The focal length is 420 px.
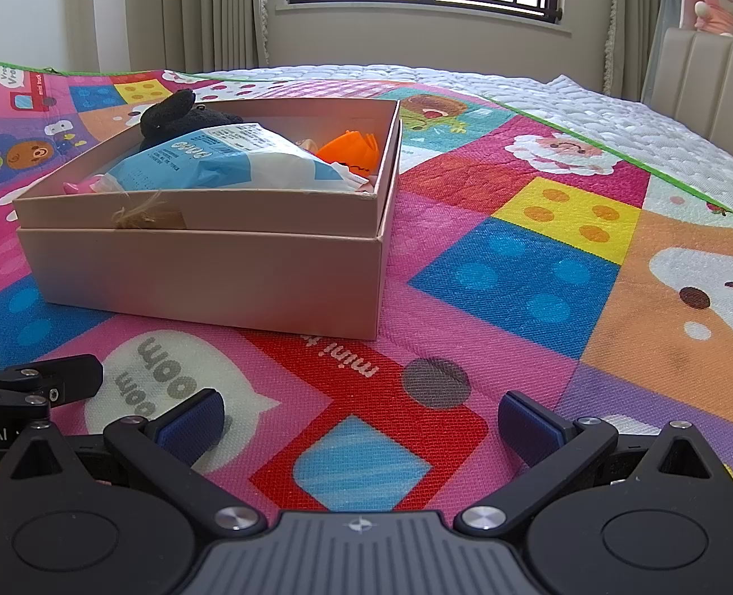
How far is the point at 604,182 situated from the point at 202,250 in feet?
1.082

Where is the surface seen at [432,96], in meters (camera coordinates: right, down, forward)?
(0.094, -0.285, 0.545)

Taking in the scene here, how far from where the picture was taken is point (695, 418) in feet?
0.413

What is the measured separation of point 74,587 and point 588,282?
24.3 cm

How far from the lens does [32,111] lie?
467 millimetres

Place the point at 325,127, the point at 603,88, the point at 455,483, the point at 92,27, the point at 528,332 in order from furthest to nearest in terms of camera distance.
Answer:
the point at 603,88 → the point at 92,27 → the point at 325,127 → the point at 528,332 → the point at 455,483

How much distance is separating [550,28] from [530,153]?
188.7 cm

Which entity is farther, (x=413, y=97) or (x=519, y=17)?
(x=519, y=17)

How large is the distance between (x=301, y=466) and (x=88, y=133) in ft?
2.058

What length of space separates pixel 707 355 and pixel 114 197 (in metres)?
0.281

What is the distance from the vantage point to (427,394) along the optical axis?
0.157 meters

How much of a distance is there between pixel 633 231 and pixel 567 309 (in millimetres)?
122

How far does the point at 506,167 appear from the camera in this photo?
0.346 meters

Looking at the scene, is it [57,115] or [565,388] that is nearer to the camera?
[565,388]

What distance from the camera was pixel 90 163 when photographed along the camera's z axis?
21.8cm

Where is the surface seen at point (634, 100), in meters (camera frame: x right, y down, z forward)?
(1.344, -0.978, 1.618)

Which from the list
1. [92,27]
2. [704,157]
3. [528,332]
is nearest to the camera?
[528,332]

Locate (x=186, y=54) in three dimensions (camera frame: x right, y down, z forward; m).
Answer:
(-0.876, -1.192, 1.672)

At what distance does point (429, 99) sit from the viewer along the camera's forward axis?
52.9 centimetres

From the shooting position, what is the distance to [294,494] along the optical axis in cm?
12.1

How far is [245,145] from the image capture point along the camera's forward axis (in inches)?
7.65

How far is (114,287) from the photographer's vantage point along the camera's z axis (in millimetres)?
178
